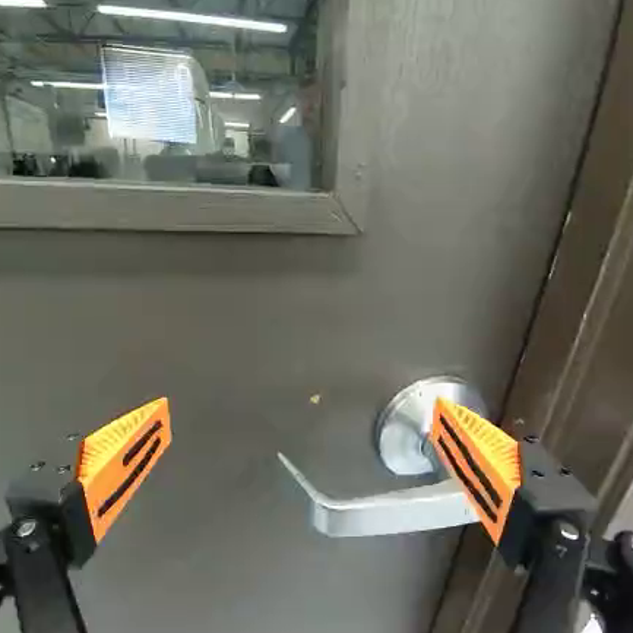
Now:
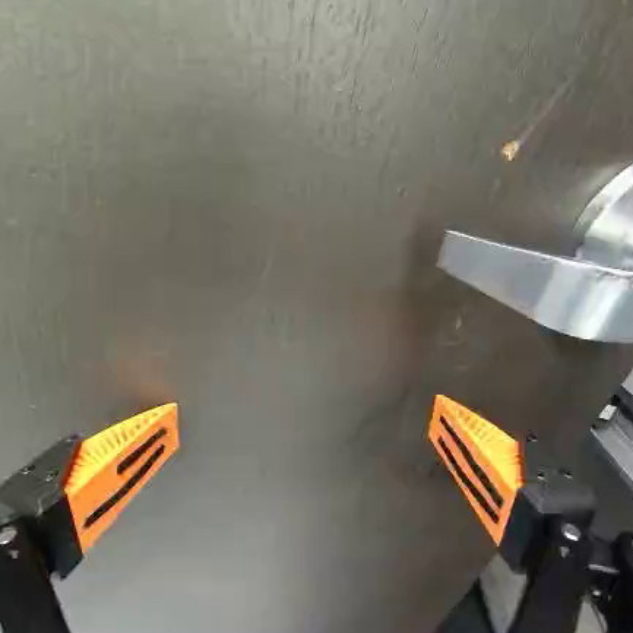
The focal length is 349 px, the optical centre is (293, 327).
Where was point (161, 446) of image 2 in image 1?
[158, 438]
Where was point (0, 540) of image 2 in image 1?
on the gripper
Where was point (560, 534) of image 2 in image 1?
on the gripper
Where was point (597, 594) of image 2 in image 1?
on the gripper
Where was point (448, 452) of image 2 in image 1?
on the gripper
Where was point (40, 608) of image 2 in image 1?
on the gripper
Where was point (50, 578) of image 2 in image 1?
on the gripper
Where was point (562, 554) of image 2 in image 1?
on the gripper
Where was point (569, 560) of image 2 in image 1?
on the gripper
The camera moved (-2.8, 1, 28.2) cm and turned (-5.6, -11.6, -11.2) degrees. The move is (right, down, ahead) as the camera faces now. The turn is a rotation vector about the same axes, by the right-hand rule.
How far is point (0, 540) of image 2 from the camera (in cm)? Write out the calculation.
Same point in image 1: it moves with the camera, so can't triangulate
Depth by eye: about 9.9 cm
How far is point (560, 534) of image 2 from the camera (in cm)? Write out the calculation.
Same point in image 1: it moves with the camera, so can't triangulate
Depth by eye: about 10.2 cm
